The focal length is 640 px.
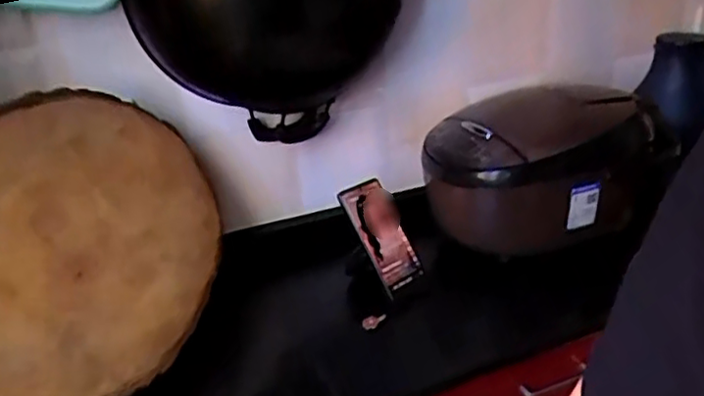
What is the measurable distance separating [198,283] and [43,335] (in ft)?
0.652

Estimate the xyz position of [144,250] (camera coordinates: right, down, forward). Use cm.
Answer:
(-23.2, 5.9, 72.0)

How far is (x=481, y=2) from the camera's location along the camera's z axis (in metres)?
0.964

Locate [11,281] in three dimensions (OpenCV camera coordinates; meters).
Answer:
(-0.320, 0.079, 0.605)

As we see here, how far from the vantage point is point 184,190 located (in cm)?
80.5

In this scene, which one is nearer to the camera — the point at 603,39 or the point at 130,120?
the point at 130,120

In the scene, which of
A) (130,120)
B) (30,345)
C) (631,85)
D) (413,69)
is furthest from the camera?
(631,85)

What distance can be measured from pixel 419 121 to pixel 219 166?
334mm

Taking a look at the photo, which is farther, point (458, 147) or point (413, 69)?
point (413, 69)

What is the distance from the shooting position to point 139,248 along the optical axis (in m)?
0.714

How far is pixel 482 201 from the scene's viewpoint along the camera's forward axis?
86.7 centimetres

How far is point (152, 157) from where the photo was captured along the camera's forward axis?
77.3 centimetres

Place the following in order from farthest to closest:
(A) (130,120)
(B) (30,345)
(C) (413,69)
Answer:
(C) (413,69) > (A) (130,120) > (B) (30,345)

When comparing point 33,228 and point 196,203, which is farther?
point 196,203

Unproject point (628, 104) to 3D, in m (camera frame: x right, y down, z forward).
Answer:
(0.382, -0.129, 0.890)

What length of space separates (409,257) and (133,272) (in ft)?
1.216

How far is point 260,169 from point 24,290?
467mm

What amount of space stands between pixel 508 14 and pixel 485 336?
49.7 cm

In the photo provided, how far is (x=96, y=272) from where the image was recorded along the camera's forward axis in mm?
666

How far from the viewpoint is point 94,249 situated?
0.667 m

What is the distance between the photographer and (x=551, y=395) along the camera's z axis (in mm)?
822

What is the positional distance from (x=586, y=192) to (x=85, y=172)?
0.614 meters

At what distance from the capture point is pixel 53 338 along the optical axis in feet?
2.036
